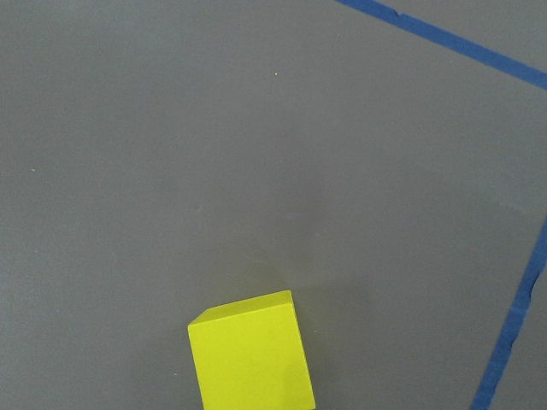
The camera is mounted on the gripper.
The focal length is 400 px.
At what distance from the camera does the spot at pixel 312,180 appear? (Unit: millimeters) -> The distance between the lens and the spot at pixel 312,180 is 240 mm.
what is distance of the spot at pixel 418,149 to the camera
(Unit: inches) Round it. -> The spot at pixel 418,149 appears at a camera distance of 9 in.
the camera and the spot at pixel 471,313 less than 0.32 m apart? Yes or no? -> Yes
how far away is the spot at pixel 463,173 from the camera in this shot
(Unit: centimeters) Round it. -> The depth of the spot at pixel 463,173 is 24 cm.
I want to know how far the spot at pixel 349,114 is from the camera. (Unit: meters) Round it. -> In camera coordinates, the spot at pixel 349,114 has a depth of 0.24 m.
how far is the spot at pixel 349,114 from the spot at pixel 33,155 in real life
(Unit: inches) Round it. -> The real-world distance between the spot at pixel 33,155 and the spot at pixel 349,114 is approximately 8 in.
